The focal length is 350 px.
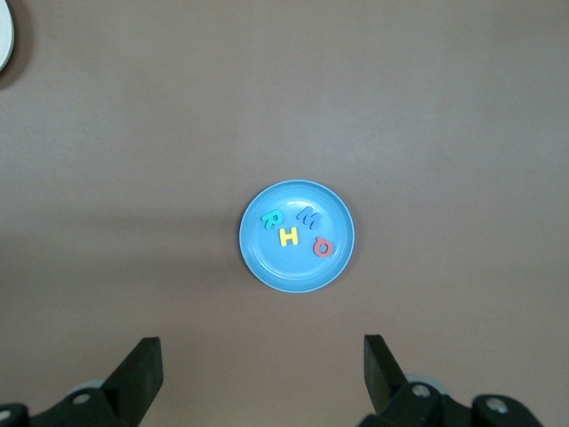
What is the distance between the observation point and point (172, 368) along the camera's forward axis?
2.111ft

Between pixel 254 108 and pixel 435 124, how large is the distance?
315 mm

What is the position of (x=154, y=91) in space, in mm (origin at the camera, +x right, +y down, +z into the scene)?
(-226, -211, 584)

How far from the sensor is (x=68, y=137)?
59.1 cm

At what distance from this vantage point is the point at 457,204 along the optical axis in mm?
615

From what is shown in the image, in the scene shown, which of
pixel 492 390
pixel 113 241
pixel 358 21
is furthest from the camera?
pixel 492 390

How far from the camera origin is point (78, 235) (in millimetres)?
611

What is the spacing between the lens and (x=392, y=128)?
59.8cm

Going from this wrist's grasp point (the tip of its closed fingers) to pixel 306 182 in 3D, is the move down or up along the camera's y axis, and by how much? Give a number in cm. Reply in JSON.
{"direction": "up", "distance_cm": 11.4}

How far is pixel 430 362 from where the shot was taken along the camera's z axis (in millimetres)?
651

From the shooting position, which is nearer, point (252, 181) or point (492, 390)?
point (252, 181)

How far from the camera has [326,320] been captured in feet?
2.093

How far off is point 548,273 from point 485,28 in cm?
45.5

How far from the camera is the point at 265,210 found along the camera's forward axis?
606 millimetres

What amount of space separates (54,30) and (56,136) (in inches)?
6.84

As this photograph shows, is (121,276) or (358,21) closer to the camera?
(358,21)

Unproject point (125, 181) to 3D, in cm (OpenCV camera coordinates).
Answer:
(-28.2, -5.8, 60.1)

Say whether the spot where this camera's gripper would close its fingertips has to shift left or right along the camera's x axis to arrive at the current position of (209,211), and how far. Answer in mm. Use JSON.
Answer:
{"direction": "left", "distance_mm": 126}

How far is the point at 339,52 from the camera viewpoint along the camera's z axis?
22.88 inches

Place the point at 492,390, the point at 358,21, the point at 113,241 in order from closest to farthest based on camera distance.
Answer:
the point at 358,21 < the point at 113,241 < the point at 492,390

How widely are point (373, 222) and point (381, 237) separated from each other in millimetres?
30

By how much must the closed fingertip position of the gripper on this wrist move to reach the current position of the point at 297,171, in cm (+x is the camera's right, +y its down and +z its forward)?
(3.0, -13.6, 44.1)

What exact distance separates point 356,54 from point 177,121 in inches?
12.83

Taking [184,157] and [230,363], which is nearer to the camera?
[184,157]

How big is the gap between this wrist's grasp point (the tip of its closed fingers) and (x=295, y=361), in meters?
0.529

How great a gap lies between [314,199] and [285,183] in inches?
2.38

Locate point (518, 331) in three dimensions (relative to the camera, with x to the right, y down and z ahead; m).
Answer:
(0.441, 0.221, 0.646)
